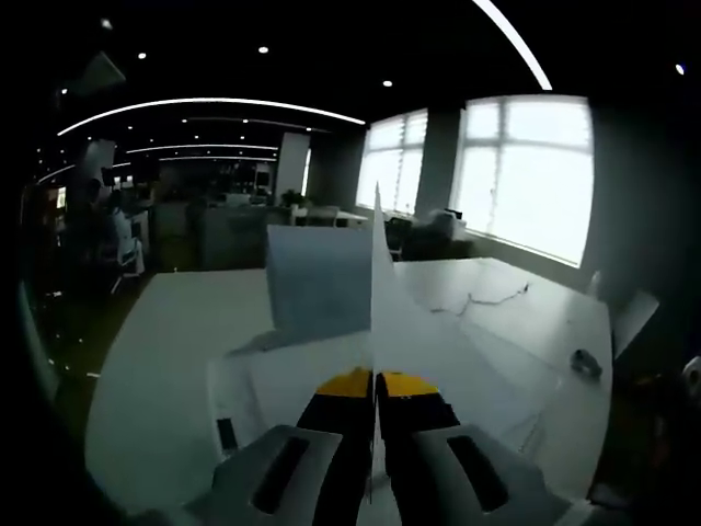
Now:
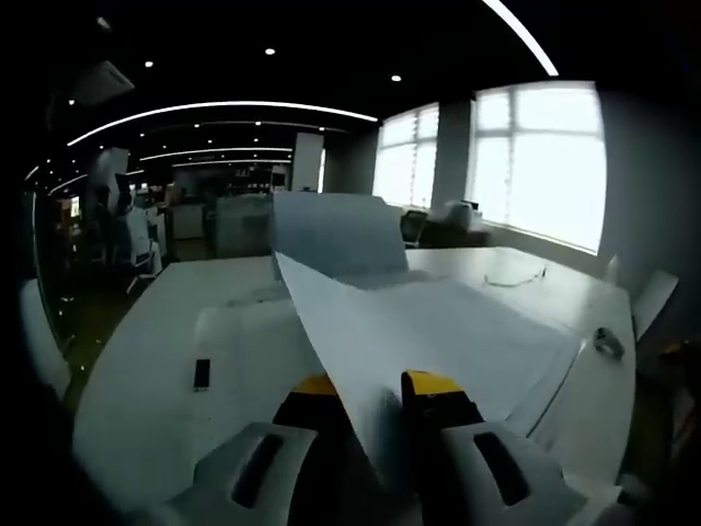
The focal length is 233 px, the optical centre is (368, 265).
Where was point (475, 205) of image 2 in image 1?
[459, 214]
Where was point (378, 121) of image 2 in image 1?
[366, 124]
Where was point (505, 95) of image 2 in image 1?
[496, 106]
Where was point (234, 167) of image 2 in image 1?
[219, 163]
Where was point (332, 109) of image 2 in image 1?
[320, 110]
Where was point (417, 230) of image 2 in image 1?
[401, 238]
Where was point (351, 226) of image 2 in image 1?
[346, 262]
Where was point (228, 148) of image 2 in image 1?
[214, 144]
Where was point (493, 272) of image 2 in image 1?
[476, 288]
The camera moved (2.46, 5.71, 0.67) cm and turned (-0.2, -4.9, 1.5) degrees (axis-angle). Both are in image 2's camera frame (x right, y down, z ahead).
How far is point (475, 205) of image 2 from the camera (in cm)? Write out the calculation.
Same point in image 1: (459, 214)
Lens distortion: too large to triangulate
Estimated depth ≈ 235.8 cm
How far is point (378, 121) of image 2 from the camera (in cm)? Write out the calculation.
Same point in image 1: (366, 124)
Lens distortion: too large to triangulate
Estimated depth ≈ 427.4 cm
